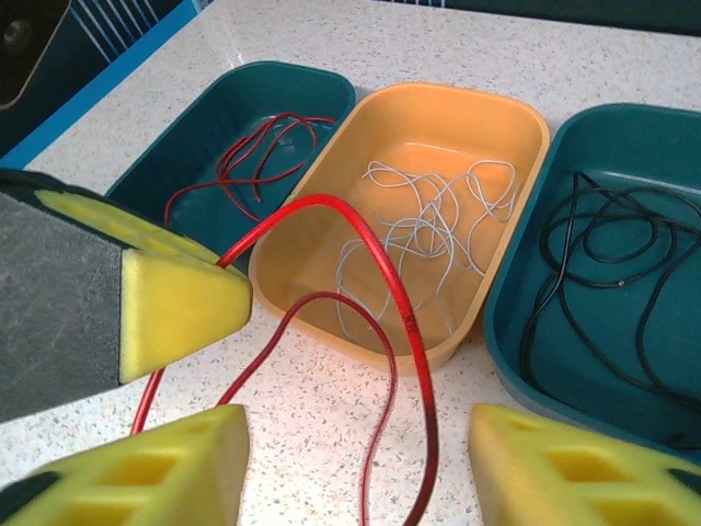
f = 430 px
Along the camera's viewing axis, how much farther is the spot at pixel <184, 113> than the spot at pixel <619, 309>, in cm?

11.3 centimetres

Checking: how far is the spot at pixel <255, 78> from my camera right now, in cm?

44.8 centimetres

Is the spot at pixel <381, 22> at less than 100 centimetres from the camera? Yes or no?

Yes

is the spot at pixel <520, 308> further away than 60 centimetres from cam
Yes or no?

No

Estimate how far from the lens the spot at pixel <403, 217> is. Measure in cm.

37.9 centimetres

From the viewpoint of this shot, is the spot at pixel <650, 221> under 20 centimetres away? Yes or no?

No

